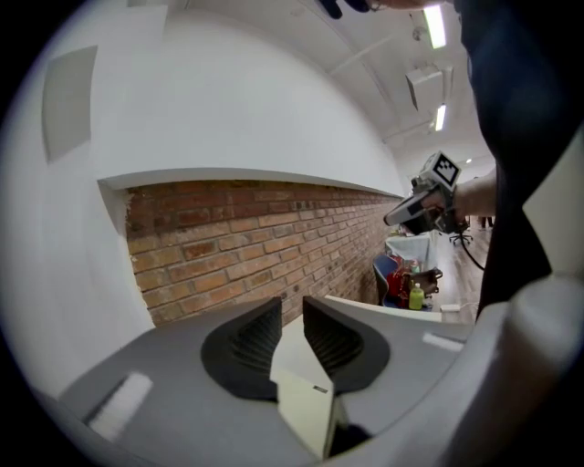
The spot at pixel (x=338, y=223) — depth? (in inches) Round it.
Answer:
The depth of the spot at pixel (x=338, y=223) is 38 in.
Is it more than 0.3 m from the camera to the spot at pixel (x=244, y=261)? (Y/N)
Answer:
Y.
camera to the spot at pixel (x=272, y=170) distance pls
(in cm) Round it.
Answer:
The spot at pixel (x=272, y=170) has a depth from the camera of 45 cm.
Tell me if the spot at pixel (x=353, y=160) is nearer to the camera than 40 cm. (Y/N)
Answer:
N.
